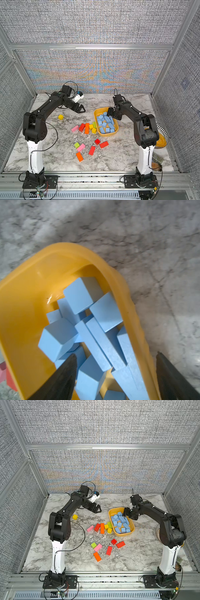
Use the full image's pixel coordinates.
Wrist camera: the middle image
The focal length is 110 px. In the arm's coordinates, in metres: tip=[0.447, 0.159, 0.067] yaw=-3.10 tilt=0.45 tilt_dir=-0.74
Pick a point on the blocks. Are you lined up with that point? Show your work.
Blocks: at (85, 324)
Going straight down, the gripper lands at: (123, 346)
Gap right in the image ≈ -0.044 m
Gap up in the image ≈ 0.017 m
Image right, in the arm's axes = (cos(yaw), sin(yaw)) = (cos(-3.10), sin(-3.10)) = (-0.999, -0.042)
Image up, in the arm's axes = (-sin(yaw), cos(yaw)) = (0.042, -0.999)
Move = gap right × image right + gap up × image up = -0.044 × (-0.999, -0.042) + 0.017 × (0.042, -0.999) = (0.045, -0.015) m
Target = tip + move = (0.447, 0.159) + (0.045, -0.015) = (0.492, 0.144) m
Distance to move = √(0.045² + (-0.015)²) = 0.047 m
Lined up (within 0.02 m)? 0.047 ≥ 0.02, so no
